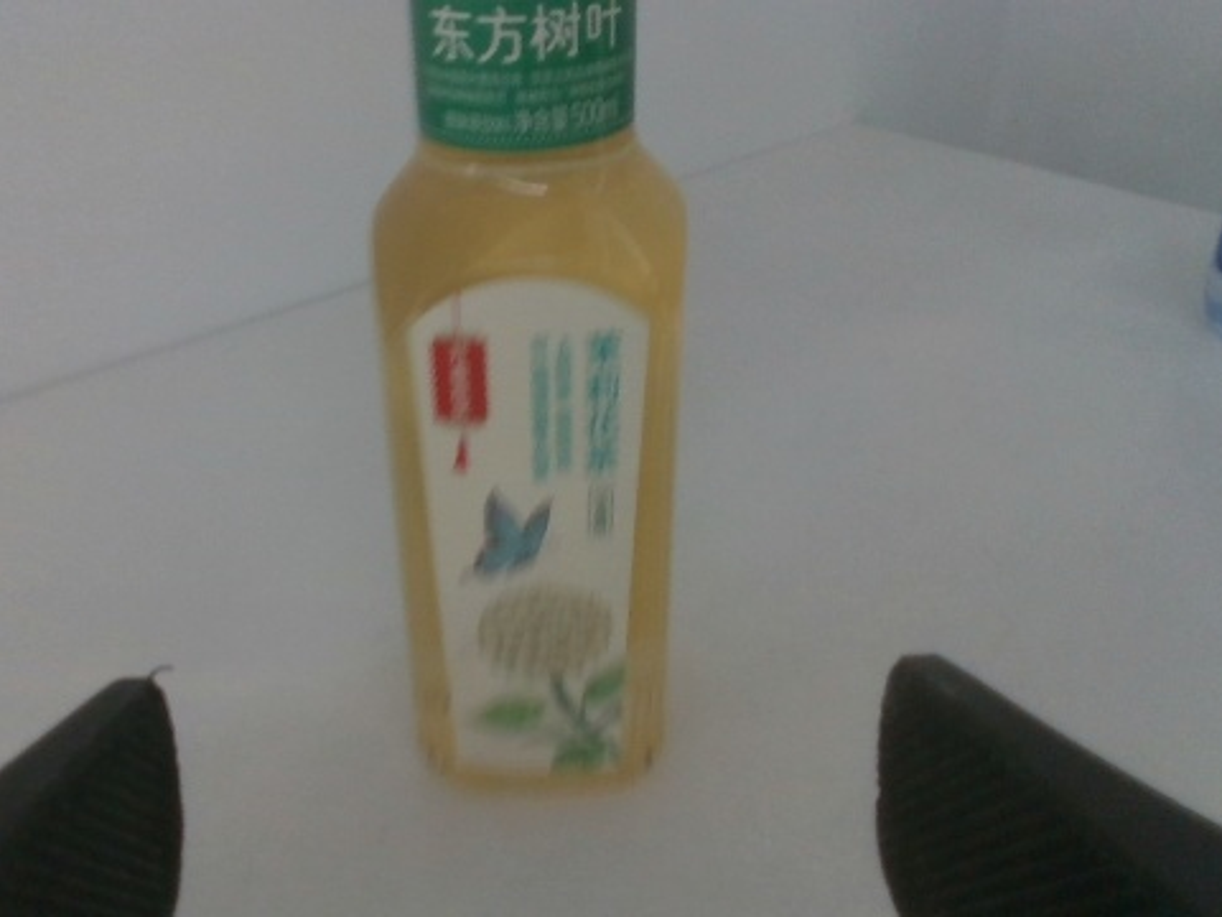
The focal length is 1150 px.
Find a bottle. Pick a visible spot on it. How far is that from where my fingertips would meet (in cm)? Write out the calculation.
Where the fingertips would meet: pixel (524, 759), depth: about 11.9 cm
Bottle: pixel (528, 225), depth: about 20.1 cm
Forward = object depth - fingertip depth = 20.1 - 11.9 = 8.2 cm
Right of the fingertips: about 0.3 cm
Down from the fingertips: about -7.2 cm
Straight-line distance = sqrt(forward^2 + right^2 + down^2) = sqrt(8.2^2 + 0.3^2 + (-7.2)^2) = 10.9 cm
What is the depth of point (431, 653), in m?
0.26
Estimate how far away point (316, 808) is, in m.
0.28
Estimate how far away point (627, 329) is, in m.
0.20
